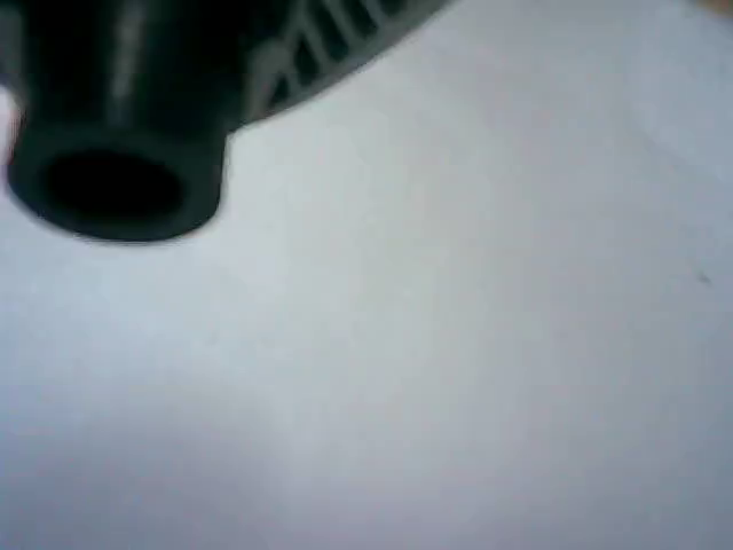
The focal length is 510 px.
In camera coordinates, the point at <640, 97> has a depth of 14.3 cm.
The point at <646, 96> sits 14.2 cm from the camera.
